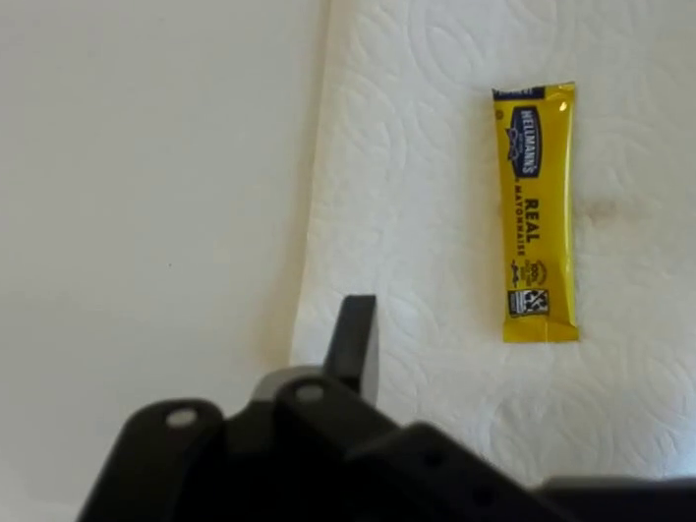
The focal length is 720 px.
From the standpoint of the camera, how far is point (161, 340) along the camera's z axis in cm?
33.5

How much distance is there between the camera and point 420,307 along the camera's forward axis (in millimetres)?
290

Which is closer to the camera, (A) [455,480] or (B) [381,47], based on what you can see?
(A) [455,480]

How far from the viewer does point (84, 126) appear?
0.30 metres

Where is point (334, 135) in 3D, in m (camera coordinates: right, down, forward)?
(-0.005, -0.048, 0.274)

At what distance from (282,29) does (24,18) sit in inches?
4.12

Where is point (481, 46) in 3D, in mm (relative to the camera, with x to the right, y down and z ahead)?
(47, -75, 246)

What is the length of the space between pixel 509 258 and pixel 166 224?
143 mm

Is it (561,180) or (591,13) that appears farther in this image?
(561,180)

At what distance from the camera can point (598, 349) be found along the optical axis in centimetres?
27.5

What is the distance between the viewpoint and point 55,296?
341 millimetres

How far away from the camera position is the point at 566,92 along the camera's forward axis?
0.795 ft

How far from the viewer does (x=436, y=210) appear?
0.27 meters

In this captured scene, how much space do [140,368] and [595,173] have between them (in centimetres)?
22.0

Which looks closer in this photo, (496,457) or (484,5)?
(484,5)

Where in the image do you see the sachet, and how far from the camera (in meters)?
[540,214], 0.257 meters

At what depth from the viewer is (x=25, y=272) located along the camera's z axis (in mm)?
340

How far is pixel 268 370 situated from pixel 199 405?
210mm
